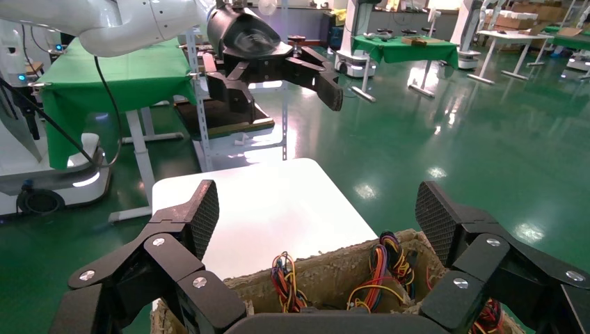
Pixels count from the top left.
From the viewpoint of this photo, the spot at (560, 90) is 406 cm away.
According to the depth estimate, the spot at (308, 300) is 43 cm from the camera.
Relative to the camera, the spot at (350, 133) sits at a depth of 283 cm.
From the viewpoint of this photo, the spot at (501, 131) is 298 cm away.
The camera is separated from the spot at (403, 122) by 308 cm.
